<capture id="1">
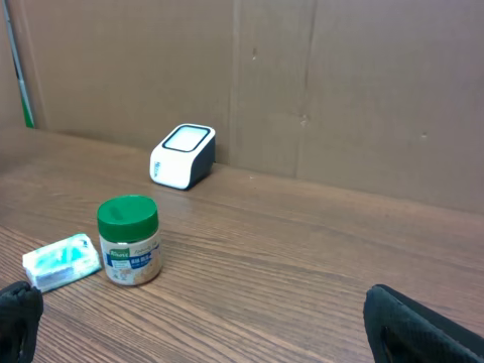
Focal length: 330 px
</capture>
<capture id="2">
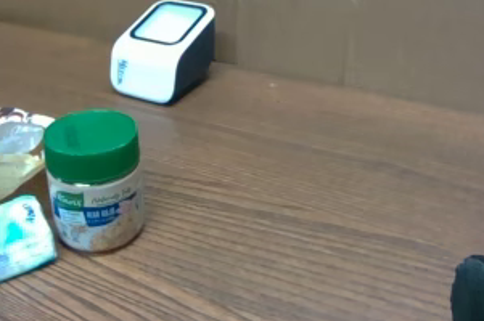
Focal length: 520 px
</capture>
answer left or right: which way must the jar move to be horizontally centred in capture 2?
Right.
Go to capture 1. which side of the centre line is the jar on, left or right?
Left.
